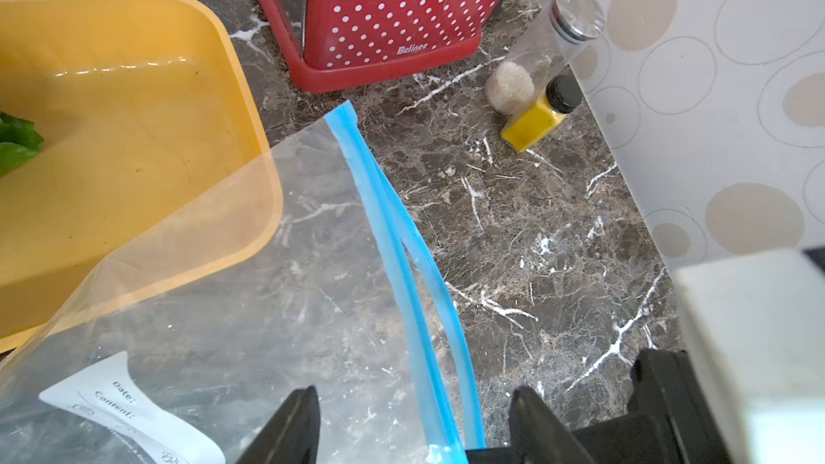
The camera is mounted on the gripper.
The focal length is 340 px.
the move, not forward, that aims the claw at the yellow tray at column 142, row 46?
(A) left: 10 in / down: 3 in
(B) right: 10 in / up: 3 in
(C) left: 10 in / up: 3 in
(D) right: 10 in / down: 3 in
(C) left: 10 in / up: 3 in
Tell me the along-axis distance from the gripper's tips to the yellow tray at column 142, row 46.
(A) 12 in
(B) 6 in
(A) 12 in
